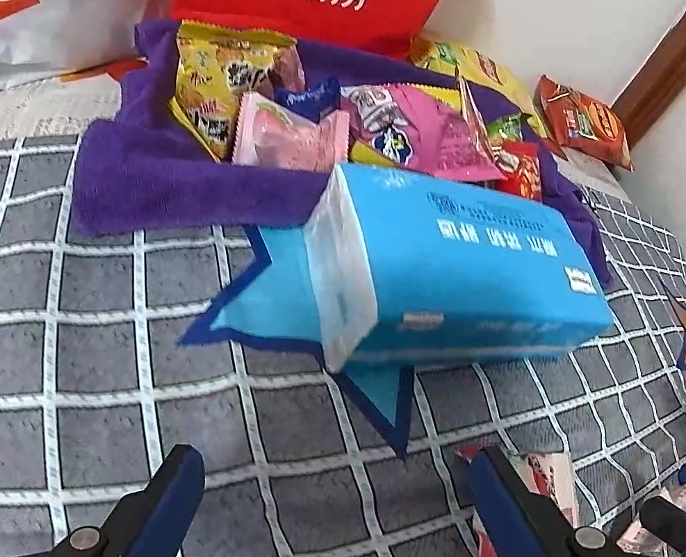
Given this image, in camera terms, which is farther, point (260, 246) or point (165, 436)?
point (260, 246)

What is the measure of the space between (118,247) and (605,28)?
2.232ft

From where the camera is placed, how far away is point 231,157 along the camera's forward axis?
0.237m

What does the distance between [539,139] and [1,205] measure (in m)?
0.424

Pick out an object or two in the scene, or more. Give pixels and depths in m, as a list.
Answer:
- purple cloth [149,184]: 0.186 m
- blue tissue pack [455,267]: 0.176 m
- pink packets [545,476]: 0.176 m

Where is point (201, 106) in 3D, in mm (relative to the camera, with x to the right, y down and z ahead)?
(-75, -95, 209)

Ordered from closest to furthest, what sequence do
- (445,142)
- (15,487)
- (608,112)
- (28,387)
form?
(15,487)
(28,387)
(445,142)
(608,112)

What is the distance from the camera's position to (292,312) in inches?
8.02

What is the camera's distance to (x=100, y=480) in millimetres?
128

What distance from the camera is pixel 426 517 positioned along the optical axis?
161 millimetres

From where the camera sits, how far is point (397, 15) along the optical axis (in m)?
0.337

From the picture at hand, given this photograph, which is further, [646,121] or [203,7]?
[646,121]

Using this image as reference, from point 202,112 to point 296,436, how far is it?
0.173 metres

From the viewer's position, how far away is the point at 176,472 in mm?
88

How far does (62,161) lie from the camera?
0.677 feet

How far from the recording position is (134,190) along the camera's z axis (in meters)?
0.184

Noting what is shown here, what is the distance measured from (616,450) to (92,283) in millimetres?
320

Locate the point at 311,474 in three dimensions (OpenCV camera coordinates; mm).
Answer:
(-13, 78, 158)
